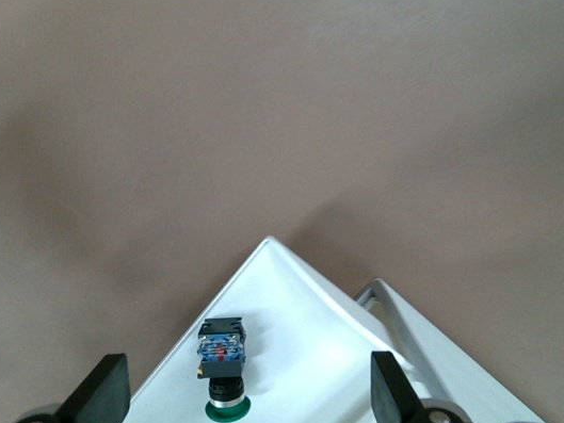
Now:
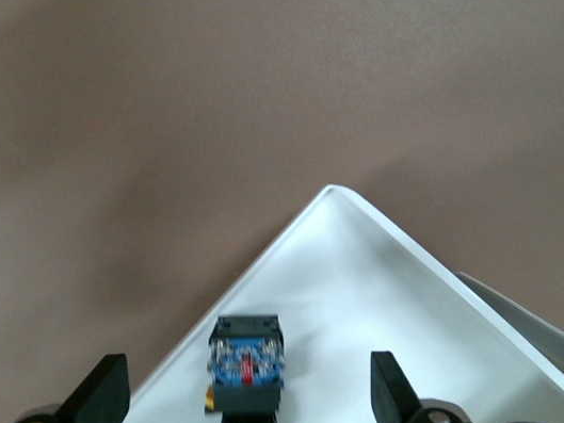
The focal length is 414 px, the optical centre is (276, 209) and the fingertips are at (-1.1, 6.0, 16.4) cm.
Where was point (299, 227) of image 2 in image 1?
[249, 265]
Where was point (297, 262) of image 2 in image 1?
[252, 285]
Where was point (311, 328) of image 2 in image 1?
[264, 325]
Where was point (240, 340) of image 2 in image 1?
[215, 335]
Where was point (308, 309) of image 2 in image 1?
[261, 313]
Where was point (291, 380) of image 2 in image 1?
[252, 357]
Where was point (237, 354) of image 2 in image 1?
[214, 343]
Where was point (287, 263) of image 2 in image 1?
[245, 286]
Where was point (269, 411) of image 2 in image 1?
[236, 376]
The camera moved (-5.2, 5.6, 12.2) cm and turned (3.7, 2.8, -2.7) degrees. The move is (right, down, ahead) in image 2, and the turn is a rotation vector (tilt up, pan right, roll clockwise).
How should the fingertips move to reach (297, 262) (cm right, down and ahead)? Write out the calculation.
In image 1: (252, 285)
Lens distortion: small
With the camera's turn undone = (252, 285) rotated by (-3.7, -2.8, 2.7) degrees = (227, 312)
Shift in x = 227 − 297 = -70 px
Pixels from centre = 227 − 276 = -49 px
Depth = (focal length × move right − pixels from centre × move ahead) / shift = (414 × (-5.2) − (-49) × 12.2) / (-70) = (-2152.8 − (-597.8)) / (-70) = -1555 / (-70) = 22.2 cm
Right of the camera = (x − centre x) × depth / focal length = (297 − 276) × 22.2 / 414 = 1.1 cm
Down from the camera = (y − centre y) × depth / focal length = (262 − 209) × 22.2 / 414 = 2.8 cm
From the fingertips = (right, down, depth) − fingertips = (1.1, 2.8, 22.2) − (-1.1, 6.0, 16.4) = (2.2, -3.2, 5.8) cm
Is that point where the fingertips would close? no
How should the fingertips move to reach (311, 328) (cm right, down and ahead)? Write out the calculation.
In image 1: (264, 325)
Lens distortion: small
With the camera's turn undone = (264, 325) rotated by (-3.7, -2.8, 2.7) degrees = (237, 354)
Shift in x = 237 − 311 = -74 px
Pixels from centre = 237 − 276 = -39 px
Depth = (focal length × move right − pixels from centre × move ahead) / shift = (414 × (-5.2) − (-39) × 12.2) / (-74) = (-2152.8 − (-475.8)) / (-74) = -1677 / (-74) = 22.7 cm
Right of the camera = (x − centre x) × depth / focal length = (311 − 276) × 22.7 / 414 = 1.9 cm
Down from the camera = (y − centre y) × depth / focal length = (328 − 209) × 22.7 / 414 = 6.5 cm
From the fingertips = (right, down, depth) − fingertips = (1.9, 6.5, 22.7) − (-1.1, 6.0, 16.4) = (3.0, 0.5, 6.3) cm
Is that point where the fingertips would close? no
